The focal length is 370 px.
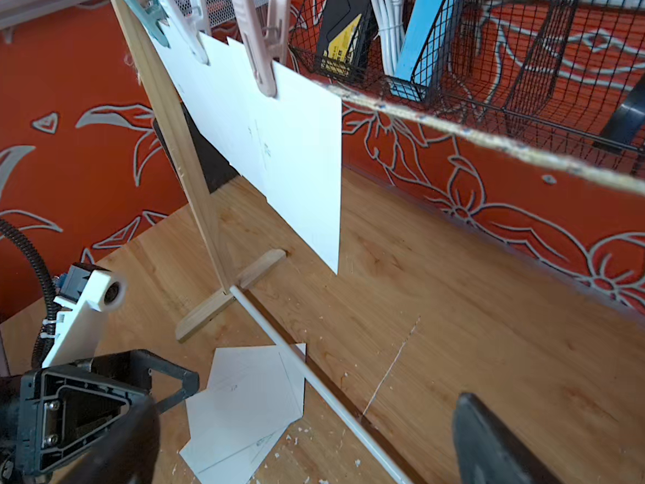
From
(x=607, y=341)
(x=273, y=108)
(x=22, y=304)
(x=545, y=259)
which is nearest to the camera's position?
(x=273, y=108)

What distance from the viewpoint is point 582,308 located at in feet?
1.866

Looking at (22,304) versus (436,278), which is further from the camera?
(22,304)

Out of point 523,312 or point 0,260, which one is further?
point 0,260

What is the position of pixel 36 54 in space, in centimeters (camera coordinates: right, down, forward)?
(-46.5, -28.3, 55.5)

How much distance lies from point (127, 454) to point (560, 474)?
513 mm

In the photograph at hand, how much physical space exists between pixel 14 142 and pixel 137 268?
288mm

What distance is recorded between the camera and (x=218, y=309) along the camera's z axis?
62.6 cm

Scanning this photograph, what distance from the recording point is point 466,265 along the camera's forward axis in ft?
2.099

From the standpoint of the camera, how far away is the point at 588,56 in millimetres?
431

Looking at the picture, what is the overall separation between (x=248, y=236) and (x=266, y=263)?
9.3 centimetres

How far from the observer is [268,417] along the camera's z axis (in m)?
0.516

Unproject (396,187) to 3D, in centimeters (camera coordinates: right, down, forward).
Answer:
(16.0, -11.5, 80.9)

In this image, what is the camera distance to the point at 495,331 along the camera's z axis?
560 mm

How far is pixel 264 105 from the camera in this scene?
0.226 meters

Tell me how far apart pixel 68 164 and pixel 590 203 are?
0.875 m

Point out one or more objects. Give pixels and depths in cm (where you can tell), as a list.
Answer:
- pink peg (253, 36): 18.1 cm
- postcards (276, 150): 25.0 cm
- string (534, 149)
- teal peg (142, 4): 27.3 cm
- tabletop (505, 315): 57.5 cm
- white rod (341, 413): 49.1 cm

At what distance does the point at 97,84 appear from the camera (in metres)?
0.635
